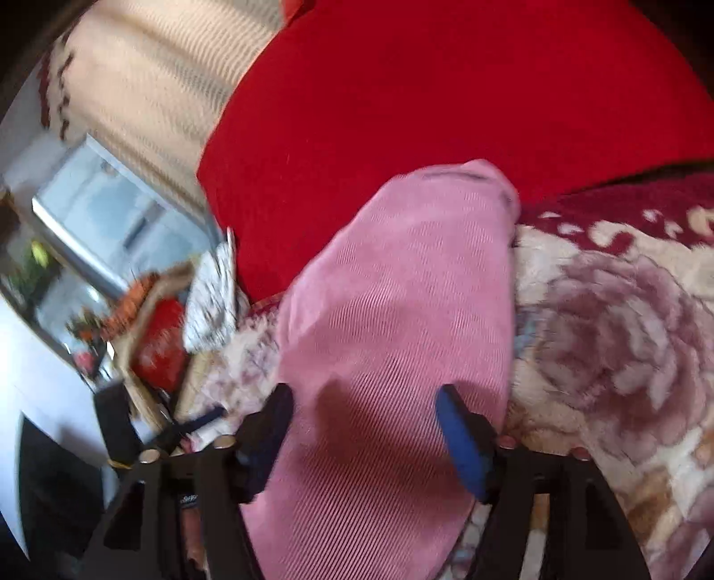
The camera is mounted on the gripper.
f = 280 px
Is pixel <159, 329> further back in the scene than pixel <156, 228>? Nope
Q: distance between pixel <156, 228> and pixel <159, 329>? Approximately 633 millimetres
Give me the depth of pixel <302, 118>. Approximately 401 millimetres
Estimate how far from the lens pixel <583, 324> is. Approximately 123 millimetres
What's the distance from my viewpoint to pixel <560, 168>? Approximately 205 millimetres
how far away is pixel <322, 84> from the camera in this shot Approximately 343 millimetres
